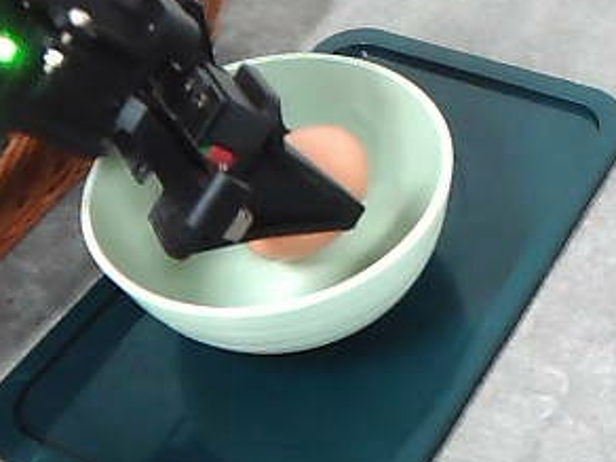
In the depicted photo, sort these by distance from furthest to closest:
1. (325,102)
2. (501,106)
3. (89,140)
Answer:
(501,106) → (325,102) → (89,140)

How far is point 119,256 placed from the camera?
0.353m

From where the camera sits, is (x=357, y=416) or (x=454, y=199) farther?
(x=454, y=199)

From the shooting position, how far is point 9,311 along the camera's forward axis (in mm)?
421

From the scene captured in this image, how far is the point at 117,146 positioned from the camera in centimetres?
31.3

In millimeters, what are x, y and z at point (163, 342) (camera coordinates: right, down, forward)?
(-57, 45, 388)

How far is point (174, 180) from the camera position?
308mm

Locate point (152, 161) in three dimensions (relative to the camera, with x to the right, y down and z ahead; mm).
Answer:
(-47, -21, 309)

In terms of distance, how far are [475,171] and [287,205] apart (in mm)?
117

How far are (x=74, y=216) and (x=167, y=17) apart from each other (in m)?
0.177

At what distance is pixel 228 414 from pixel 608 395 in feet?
0.463

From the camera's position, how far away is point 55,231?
448 mm

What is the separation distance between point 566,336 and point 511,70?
152mm

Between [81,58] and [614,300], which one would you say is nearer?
[81,58]

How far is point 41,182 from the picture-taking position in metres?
0.434

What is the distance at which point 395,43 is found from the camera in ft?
1.589

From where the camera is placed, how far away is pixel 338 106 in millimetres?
396

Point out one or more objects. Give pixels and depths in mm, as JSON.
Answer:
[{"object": "tray", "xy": [477, 300], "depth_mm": 370}, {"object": "bowl", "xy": [268, 315], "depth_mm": 313}, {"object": "egg", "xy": [330, 163], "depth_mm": 377}]
